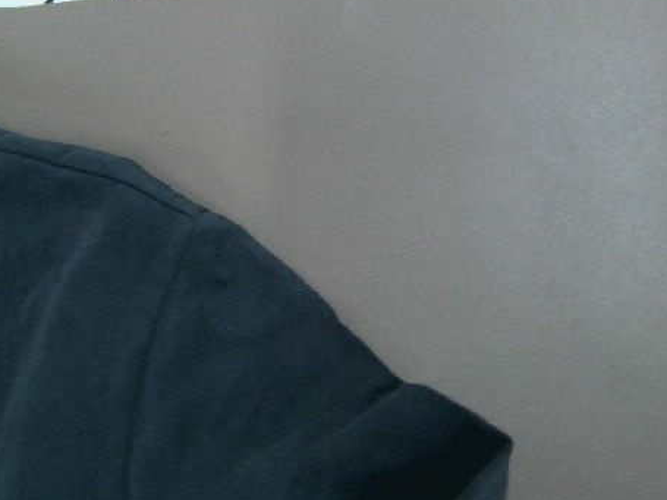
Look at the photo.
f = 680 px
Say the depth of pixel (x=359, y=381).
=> Its depth is about 0.241 metres.
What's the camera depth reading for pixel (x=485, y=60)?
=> Maybe 0.281 metres.
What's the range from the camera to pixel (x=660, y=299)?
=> Approximately 0.231 metres.
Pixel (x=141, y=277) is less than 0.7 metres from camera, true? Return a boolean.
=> true
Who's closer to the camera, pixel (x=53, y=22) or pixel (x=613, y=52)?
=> Pixel (x=613, y=52) is closer.
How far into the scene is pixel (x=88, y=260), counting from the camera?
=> It's about 0.278 metres away.
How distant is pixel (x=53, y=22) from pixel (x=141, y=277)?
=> Estimated: 0.154 metres.
